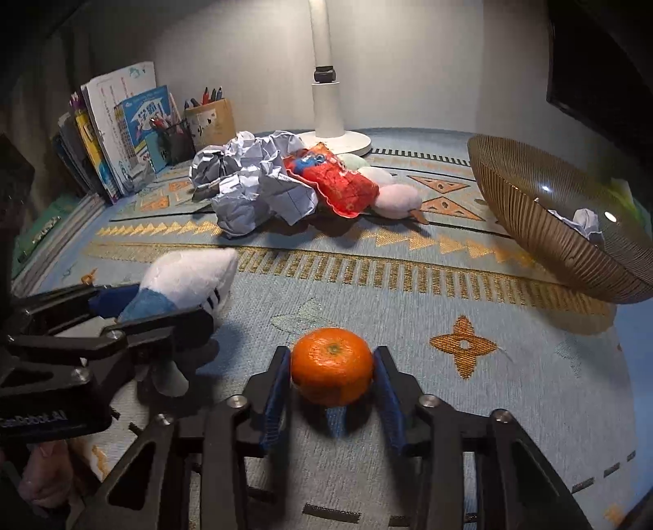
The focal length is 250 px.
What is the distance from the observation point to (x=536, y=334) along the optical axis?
0.132 metres

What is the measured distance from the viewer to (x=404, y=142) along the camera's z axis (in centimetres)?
39.2

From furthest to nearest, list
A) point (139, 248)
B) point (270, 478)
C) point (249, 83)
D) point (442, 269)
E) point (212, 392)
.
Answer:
point (249, 83), point (139, 248), point (442, 269), point (212, 392), point (270, 478)

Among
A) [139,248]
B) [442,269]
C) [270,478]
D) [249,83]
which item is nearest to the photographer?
[270,478]

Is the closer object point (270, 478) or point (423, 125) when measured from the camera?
point (270, 478)

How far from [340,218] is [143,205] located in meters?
0.347

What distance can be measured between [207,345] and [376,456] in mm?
122

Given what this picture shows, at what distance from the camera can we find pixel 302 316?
16.0 cm

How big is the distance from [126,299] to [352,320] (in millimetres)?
146

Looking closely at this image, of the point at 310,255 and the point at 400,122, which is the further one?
the point at 400,122

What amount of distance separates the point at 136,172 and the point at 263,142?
36.4 cm

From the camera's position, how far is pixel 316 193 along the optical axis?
0.199 meters

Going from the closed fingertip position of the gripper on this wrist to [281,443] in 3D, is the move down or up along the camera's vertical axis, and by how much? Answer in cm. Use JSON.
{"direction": "down", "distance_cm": 4.2}

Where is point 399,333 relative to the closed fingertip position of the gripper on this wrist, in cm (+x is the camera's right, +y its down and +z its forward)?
(4.2, -1.0, 1.7)

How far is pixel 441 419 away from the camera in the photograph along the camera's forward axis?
0.218 ft

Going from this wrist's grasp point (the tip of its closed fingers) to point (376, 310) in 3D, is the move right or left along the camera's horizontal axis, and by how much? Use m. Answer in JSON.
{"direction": "right", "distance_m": 0.029}

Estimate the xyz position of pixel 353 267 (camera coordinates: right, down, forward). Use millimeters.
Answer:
(18, -16, 186)

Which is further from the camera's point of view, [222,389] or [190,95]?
[190,95]

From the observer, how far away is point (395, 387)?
8.8 centimetres

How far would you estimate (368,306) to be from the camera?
0.162 m

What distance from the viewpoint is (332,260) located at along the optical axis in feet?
0.632

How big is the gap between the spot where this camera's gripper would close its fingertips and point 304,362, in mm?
25

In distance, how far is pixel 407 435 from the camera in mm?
66

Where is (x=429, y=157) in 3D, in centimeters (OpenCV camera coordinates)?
(16.2, -21.2, 34.2)

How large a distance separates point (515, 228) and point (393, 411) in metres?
0.168

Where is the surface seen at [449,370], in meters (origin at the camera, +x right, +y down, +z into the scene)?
(0.069, 0.047, 0.127)

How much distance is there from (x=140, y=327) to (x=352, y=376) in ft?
0.302
